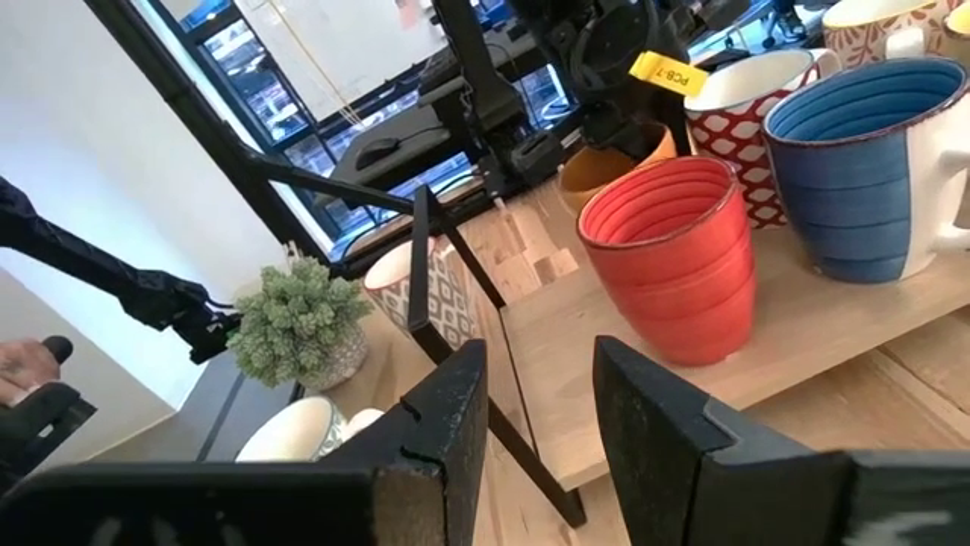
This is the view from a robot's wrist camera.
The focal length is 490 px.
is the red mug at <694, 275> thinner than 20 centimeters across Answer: yes
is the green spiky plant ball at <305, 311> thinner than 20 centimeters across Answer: yes
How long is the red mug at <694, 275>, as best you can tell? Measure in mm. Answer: around 122 millimeters
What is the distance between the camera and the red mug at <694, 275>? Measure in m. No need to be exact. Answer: around 0.25 meters
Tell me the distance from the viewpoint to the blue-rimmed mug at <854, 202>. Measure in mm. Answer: around 246 millimeters
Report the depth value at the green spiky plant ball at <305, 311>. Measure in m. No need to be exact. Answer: around 0.51 meters
